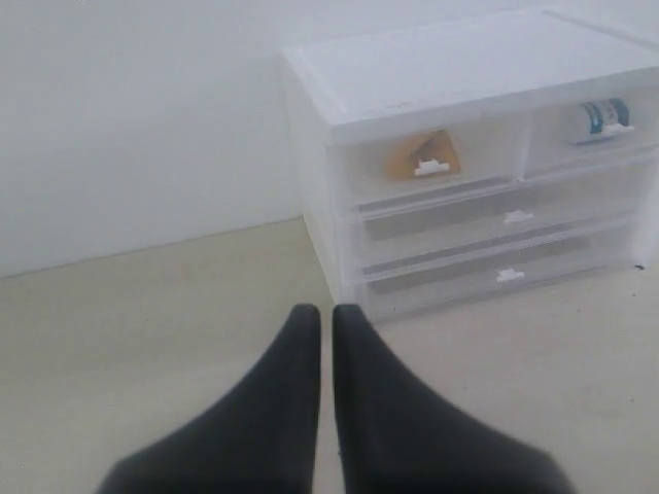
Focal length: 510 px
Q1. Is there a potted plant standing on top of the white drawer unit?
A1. No, the top is bare.

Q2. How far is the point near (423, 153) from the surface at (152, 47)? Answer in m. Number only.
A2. 0.335

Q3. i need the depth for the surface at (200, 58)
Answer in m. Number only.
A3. 0.587

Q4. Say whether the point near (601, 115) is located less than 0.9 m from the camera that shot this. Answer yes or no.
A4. Yes

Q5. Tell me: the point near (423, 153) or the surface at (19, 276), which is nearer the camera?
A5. point near (423, 153)

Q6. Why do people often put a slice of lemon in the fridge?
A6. It can help freshen the air and reduce unpleasant smells.

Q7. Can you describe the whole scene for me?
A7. A white cabinet with clear-fronted drawers sits on a pale beige surface beside a plain white wall. An orange-brown item and a blue-green and white item show through the upper drawers, while the wide drawers below look empty. Dark gripper fingers reach in from the bottom of the view.

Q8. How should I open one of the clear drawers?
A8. Gently pull its white handle straight out.

